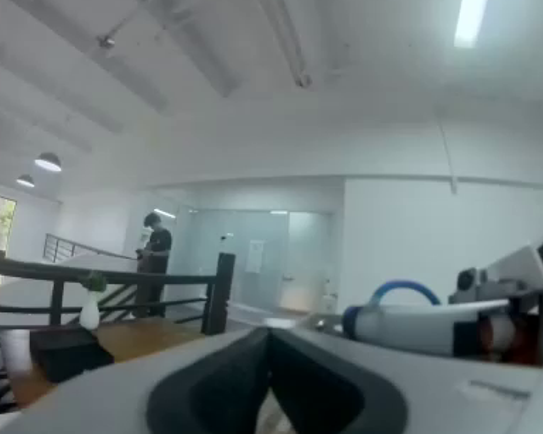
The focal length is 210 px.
Measure the straight-line distance from the point at <307, 126> to the point at <195, 248>. Answer in centimetres.
396
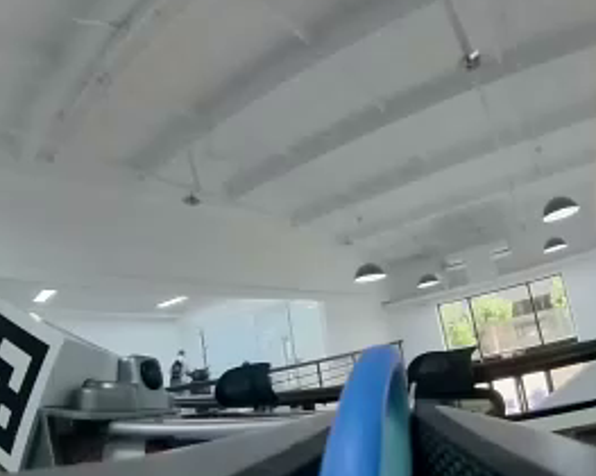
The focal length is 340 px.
Measure the straight-line distance from the point at <304, 119> to the point at <259, 125>. Answer in centimetres.
55
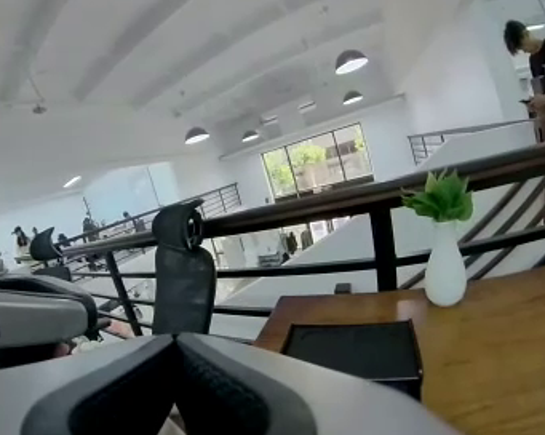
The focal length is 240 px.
Measure the straight-line distance from the point at <119, 75> to the point at <238, 45>. Answer in centimetres.
232
